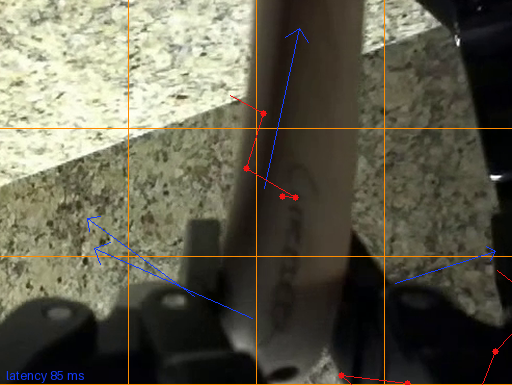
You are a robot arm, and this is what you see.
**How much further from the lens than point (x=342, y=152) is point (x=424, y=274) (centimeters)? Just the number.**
42.5

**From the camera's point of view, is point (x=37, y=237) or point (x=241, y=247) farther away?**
point (x=37, y=237)

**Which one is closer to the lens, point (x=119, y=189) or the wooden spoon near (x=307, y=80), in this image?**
wooden spoon near (x=307, y=80)

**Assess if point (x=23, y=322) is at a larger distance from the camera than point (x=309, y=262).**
No.

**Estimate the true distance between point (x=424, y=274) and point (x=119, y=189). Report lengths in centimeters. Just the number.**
31.4

